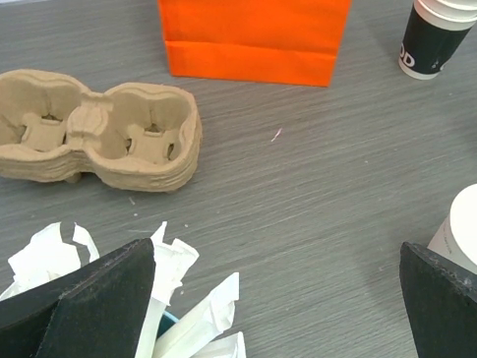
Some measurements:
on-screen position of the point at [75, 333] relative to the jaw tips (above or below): below
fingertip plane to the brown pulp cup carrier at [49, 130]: 260 millimetres
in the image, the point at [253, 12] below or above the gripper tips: above
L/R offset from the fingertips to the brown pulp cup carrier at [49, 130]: left 244 millimetres
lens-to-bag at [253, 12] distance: 474 millimetres
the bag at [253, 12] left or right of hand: left
